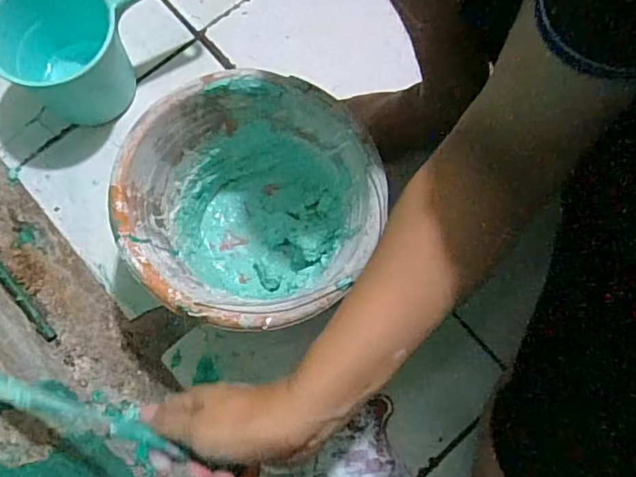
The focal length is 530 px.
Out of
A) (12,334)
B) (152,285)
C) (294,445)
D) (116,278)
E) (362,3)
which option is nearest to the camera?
(294,445)

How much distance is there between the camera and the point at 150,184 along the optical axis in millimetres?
548

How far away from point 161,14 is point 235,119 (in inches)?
10.41

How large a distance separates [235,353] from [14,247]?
0.998 feet

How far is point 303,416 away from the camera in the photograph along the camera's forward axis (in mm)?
356

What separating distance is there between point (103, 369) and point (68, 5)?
16.77 inches

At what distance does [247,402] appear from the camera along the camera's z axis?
1.194 ft

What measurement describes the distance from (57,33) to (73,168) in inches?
6.33

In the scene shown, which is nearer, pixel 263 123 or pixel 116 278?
pixel 263 123

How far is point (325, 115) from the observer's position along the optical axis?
53.6 centimetres

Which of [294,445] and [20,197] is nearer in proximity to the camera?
[294,445]

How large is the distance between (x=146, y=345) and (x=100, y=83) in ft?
1.09

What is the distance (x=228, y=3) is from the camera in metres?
0.77

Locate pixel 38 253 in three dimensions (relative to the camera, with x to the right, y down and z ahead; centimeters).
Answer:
(-34.3, 1.9, 65.6)

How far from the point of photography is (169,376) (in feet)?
2.07

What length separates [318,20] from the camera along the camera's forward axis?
75.1cm

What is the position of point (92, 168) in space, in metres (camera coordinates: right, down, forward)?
(-0.289, -0.090, 0.685)

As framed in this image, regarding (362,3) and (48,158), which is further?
(362,3)

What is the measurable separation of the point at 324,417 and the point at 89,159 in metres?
0.49

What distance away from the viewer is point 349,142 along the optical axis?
1.728 feet

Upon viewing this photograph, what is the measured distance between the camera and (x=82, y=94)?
0.67m

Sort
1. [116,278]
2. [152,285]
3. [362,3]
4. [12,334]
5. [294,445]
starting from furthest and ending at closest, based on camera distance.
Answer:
[362,3] → [116,278] → [12,334] → [152,285] → [294,445]

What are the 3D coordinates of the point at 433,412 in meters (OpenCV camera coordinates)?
(0.134, 0.202, 0.619)
